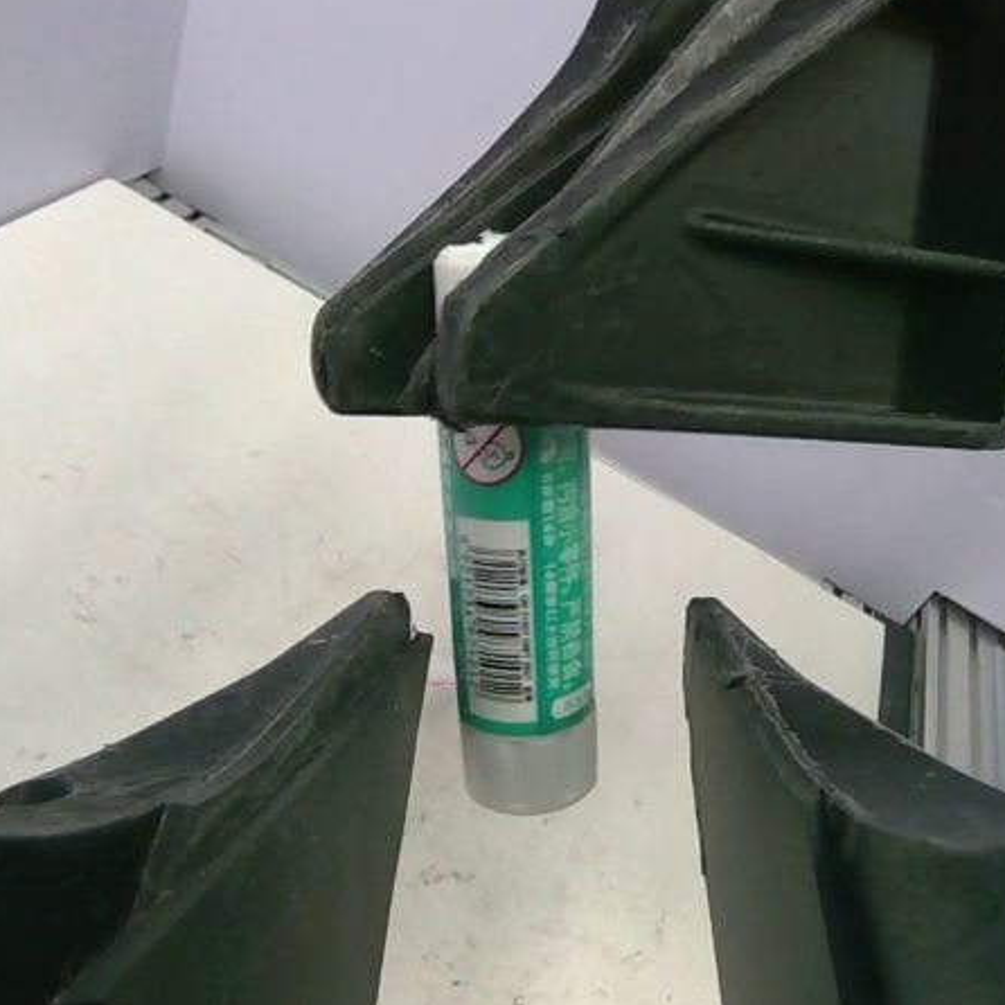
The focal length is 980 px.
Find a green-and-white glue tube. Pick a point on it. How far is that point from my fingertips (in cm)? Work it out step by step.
Where the fingertips would meet: pixel (544, 616), depth ~ 14.9 cm
Green-and-white glue tube: pixel (514, 469), depth ~ 11.7 cm
Forward = object depth - fingertip depth = 11.7 - 14.9 = -3.2 cm
Right of the fingertips ~ -0.3 cm
Down from the fingertips ~ -2.1 cm
Distance = sqrt(forward**2 + right**2 + down**2) = sqrt((-3.2)**2 + (-0.3)**2 + (-2.1)**2) = 3.8 cm
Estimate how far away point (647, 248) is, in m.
0.112
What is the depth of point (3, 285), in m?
0.627
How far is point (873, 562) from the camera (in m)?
0.826
